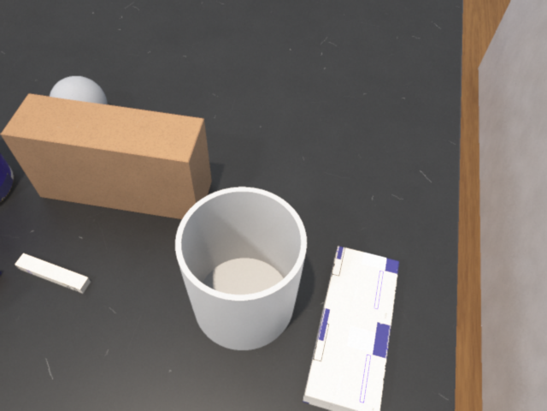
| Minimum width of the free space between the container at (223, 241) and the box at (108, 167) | 1.8 inches |
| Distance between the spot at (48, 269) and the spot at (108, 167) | 4.0 inches |
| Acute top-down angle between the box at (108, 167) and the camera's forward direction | 84 degrees |
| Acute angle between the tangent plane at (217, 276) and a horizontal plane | 0 degrees |
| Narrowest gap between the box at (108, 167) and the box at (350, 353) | 5.2 inches |
